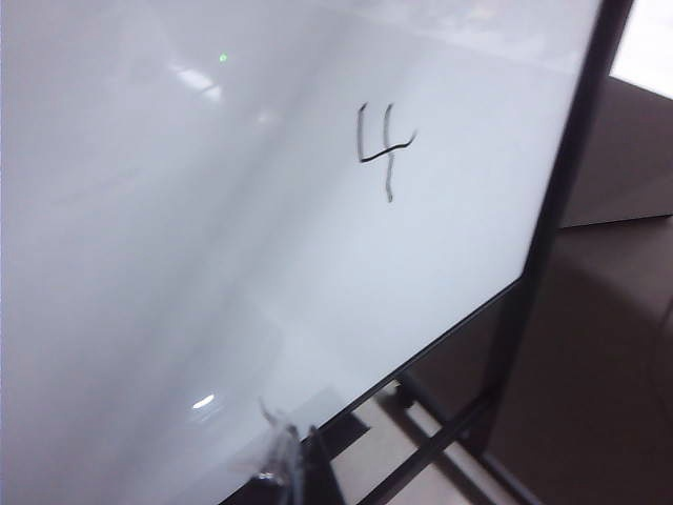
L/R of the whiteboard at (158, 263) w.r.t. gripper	left
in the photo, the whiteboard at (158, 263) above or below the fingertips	above
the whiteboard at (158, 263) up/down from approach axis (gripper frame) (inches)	down: 2.5
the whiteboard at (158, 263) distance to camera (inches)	11.3
